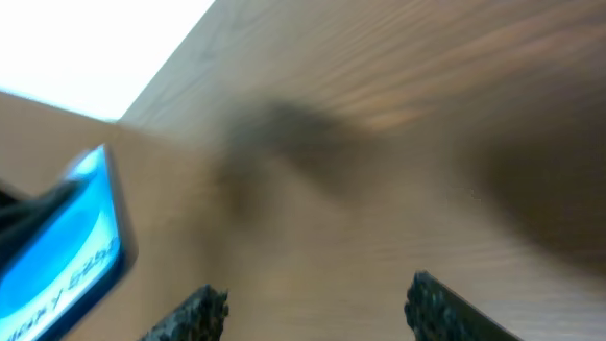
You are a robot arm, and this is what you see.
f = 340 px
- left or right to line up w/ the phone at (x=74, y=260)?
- For the phone at (x=74, y=260), it's left.
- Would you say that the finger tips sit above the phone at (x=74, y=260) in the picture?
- No.
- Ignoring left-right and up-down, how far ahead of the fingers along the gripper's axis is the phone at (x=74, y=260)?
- About 1.4 in along the axis.
